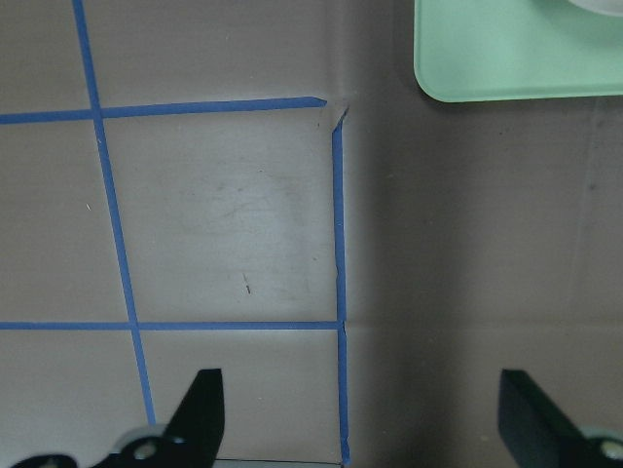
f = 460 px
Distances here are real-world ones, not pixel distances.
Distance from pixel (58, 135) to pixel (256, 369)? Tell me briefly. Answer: Looks like 33.2 cm.
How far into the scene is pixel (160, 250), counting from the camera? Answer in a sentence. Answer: Pixel (160, 250) sits about 49.8 cm away.
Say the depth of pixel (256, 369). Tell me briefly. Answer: About 53.6 cm.
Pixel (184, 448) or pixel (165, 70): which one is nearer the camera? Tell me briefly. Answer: Closer: pixel (184, 448)
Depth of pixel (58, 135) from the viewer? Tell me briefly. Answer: 46.8 cm or so.
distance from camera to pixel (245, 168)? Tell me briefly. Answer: Roughly 46.4 cm from the viewpoint.
